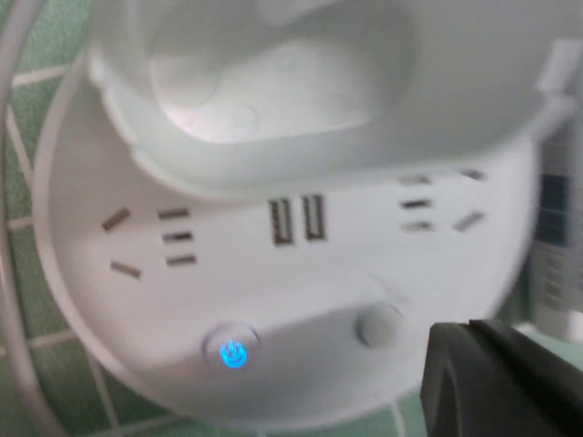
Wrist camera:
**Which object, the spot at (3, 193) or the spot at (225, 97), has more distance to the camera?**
The spot at (3, 193) is further away.

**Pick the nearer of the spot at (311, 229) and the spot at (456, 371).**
The spot at (456, 371) sits closer.

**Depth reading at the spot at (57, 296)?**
14.2 centimeters or so.

